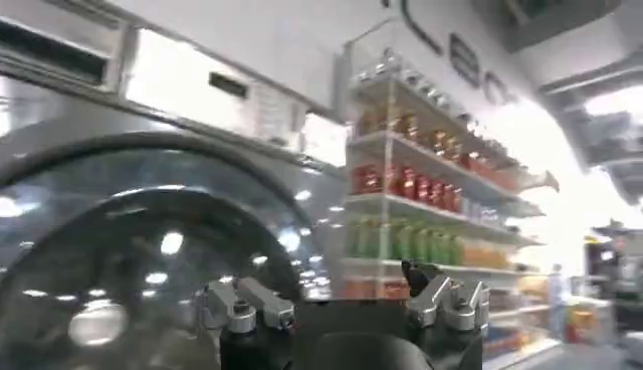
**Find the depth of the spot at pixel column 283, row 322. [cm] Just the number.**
13.2

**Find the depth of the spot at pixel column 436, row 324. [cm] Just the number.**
13.5

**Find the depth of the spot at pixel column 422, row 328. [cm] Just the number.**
13.3

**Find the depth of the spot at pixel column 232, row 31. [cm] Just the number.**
127.9

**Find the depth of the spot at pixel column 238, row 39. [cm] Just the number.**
129.3

